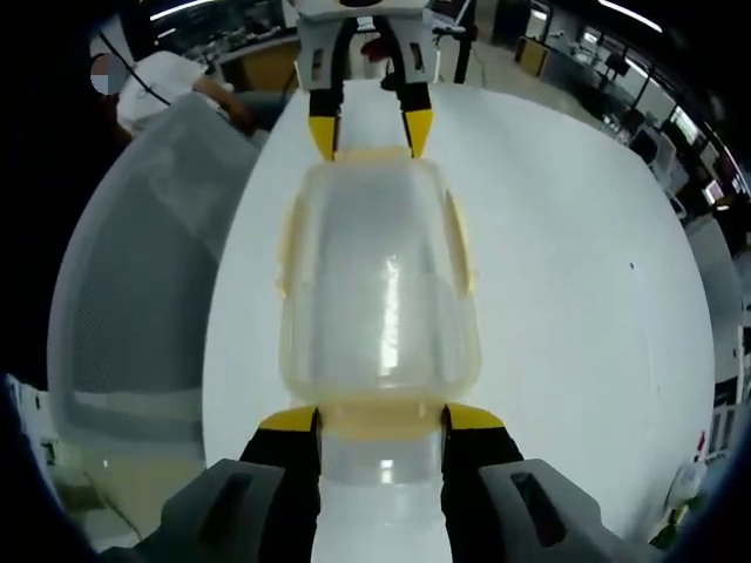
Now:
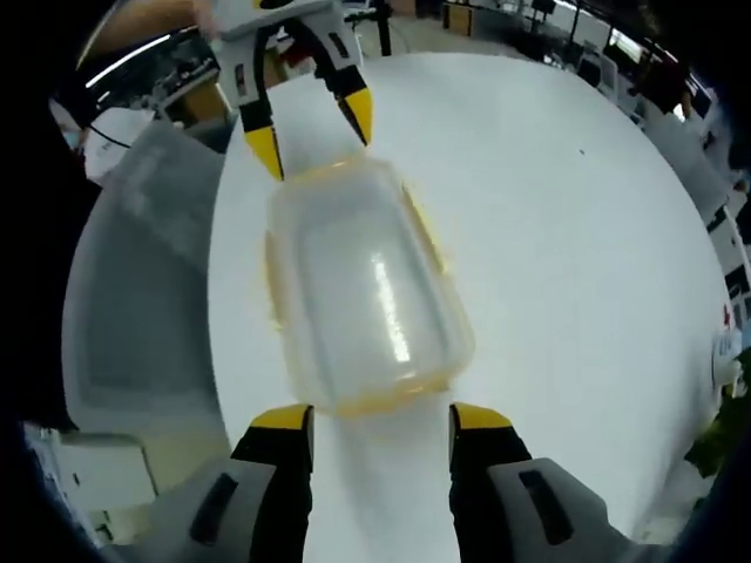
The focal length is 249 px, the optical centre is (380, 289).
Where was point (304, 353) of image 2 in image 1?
hidden
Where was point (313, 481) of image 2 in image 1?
hidden
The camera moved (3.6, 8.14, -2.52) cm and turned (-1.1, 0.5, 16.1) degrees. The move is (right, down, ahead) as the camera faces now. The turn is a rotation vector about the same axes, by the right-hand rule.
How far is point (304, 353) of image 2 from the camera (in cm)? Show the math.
Match in image 1: hidden, so can't triangulate
Depth: about 21.0 cm
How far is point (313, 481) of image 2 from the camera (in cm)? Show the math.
Match in image 1: hidden, so can't triangulate
Depth: about 16.9 cm
